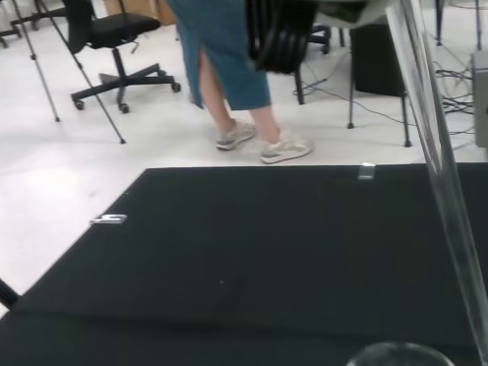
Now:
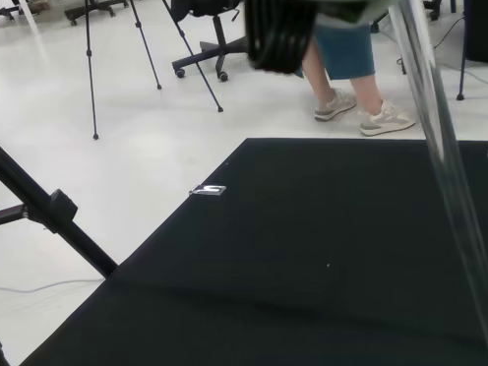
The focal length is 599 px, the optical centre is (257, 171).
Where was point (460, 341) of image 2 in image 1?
[332, 338]
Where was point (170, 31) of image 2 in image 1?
[67, 64]
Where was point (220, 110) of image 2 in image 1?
[123, 142]
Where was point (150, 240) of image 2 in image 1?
[51, 270]
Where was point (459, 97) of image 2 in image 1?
[350, 126]
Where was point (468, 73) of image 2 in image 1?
[357, 103]
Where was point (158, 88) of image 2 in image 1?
[57, 120]
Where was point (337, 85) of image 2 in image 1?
[237, 115]
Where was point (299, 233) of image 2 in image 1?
[195, 255]
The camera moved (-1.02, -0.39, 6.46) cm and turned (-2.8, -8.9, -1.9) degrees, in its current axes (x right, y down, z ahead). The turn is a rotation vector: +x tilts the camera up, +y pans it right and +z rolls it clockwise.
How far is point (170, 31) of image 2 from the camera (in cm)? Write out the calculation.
In image 1: (67, 64)
Lens distortion: small
Corrected for the turn = (67, 64) rotated by (2.8, 8.9, 1.9) degrees = (168, 33)
Shift in x = 168 - 170 = -2 px, too small to triangulate
Depth ~ 468.0 cm
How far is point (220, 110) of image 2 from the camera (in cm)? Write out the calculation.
In image 1: (123, 142)
Lens distortion: small
Corrected for the turn = (123, 142) rotated by (2.8, 8.9, 1.9) degrees = (219, 111)
Shift in x = 219 - 220 = -1 px, too small to triangulate
Depth ~ 304.1 cm
